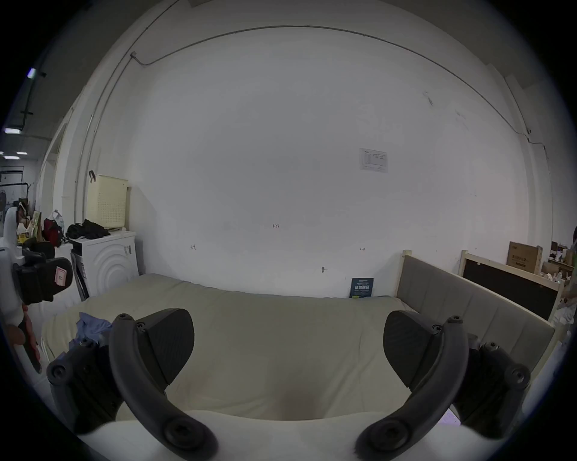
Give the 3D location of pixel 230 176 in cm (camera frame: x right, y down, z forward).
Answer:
(-41.0, -38.3, 113.2)

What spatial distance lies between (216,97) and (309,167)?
1031 mm

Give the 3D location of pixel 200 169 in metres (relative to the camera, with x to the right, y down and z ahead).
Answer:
(-0.671, -0.466, 1.139)

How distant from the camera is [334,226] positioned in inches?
44.18

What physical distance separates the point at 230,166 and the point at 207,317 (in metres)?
0.99

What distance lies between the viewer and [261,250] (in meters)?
1.16

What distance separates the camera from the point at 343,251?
1.13 meters

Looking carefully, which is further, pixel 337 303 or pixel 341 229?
pixel 341 229

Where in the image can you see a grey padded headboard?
(462, 305)

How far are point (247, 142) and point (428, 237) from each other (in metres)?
1.57

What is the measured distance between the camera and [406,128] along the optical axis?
1.00 meters

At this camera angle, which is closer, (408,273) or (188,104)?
(408,273)

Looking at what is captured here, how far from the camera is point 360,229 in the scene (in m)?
1.11

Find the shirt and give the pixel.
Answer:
(93, 326)

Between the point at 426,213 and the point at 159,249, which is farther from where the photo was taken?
the point at 159,249

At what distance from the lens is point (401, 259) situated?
3.602 ft

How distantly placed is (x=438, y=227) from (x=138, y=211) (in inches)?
105.02

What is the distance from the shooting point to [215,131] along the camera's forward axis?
3.633 feet

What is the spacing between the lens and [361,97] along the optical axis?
1007 millimetres
